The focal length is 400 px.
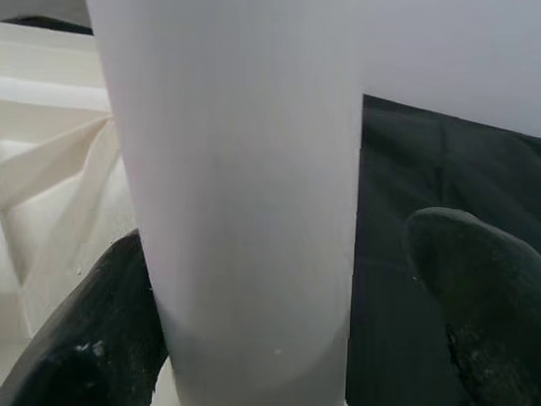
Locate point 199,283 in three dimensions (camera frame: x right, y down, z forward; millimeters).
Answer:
(-11, 13, 63)

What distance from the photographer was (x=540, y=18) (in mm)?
369

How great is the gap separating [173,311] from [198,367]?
0.011 metres

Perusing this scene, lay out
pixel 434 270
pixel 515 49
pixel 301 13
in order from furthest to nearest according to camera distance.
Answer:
pixel 515 49, pixel 434 270, pixel 301 13

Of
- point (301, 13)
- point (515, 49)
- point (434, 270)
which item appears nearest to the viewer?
point (301, 13)

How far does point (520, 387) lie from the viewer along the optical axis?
0.065 m

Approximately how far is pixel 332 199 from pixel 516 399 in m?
0.044

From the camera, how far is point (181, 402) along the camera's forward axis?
0.083 meters

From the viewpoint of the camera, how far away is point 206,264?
6.1 cm

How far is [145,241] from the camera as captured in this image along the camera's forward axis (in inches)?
2.65

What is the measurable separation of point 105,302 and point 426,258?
0.066 meters

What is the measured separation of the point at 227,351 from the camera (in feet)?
0.218

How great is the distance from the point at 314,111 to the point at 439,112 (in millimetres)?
421

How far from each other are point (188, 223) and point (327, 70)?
0.030 m

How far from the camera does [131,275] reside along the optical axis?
2.70 inches

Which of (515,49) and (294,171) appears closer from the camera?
(294,171)

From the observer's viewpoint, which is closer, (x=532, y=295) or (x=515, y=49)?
(x=532, y=295)

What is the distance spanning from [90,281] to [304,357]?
0.040m

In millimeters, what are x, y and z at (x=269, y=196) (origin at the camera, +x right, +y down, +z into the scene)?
(0, -1, 57)

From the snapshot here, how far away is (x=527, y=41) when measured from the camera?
1.252 ft

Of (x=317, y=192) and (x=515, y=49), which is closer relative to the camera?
(x=317, y=192)

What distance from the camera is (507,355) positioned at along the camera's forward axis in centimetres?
6.7

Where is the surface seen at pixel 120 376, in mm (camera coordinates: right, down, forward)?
(-23, 27, 62)
